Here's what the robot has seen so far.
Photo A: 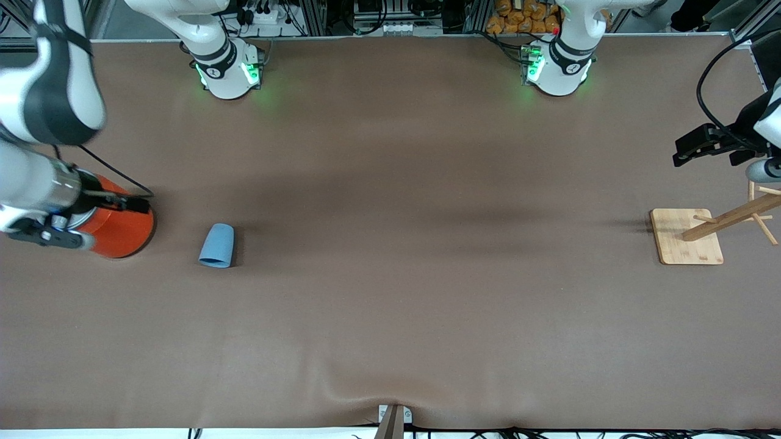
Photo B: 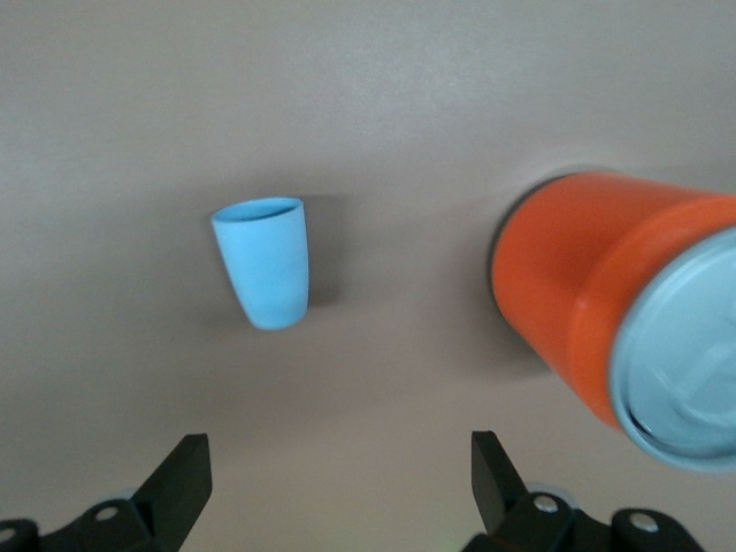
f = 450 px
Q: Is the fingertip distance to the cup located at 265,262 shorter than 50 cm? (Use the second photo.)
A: yep
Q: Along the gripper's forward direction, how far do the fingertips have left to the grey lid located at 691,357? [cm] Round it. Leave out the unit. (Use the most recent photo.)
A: 9
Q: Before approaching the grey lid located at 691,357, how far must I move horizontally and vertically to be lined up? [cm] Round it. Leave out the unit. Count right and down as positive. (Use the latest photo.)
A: 20, 0
